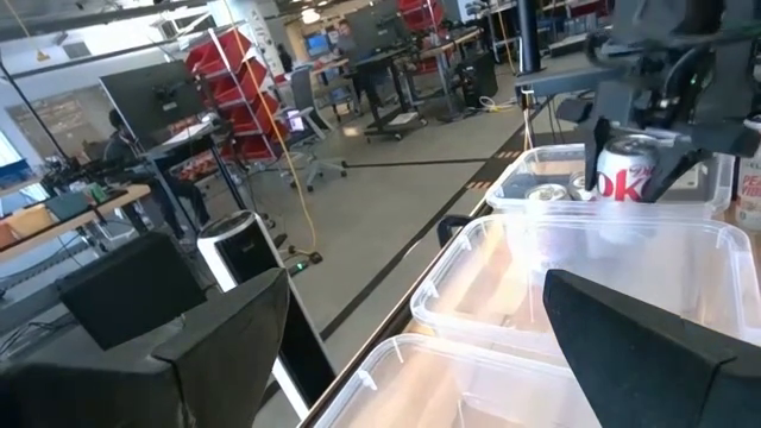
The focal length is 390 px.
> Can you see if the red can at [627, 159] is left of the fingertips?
No.
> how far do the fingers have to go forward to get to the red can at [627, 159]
30.5 cm.
